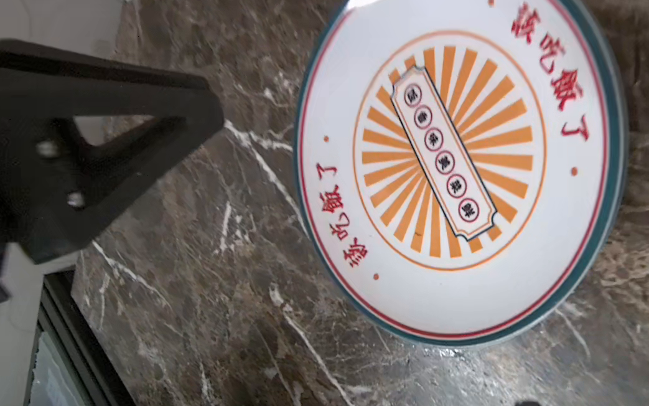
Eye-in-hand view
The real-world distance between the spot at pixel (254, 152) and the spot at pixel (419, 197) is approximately 15 cm.
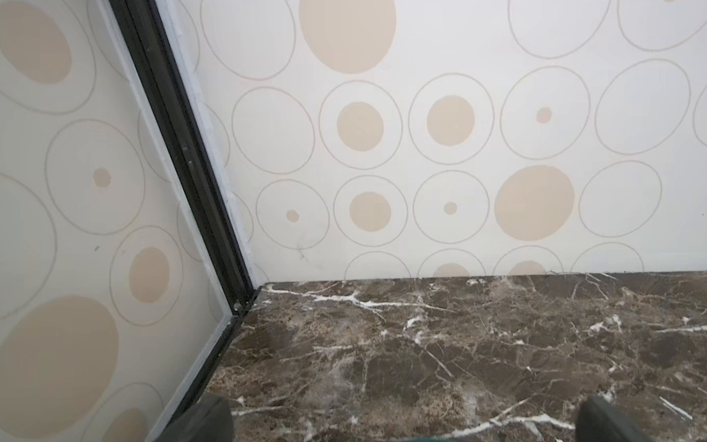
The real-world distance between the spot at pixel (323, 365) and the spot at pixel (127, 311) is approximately 21 cm.
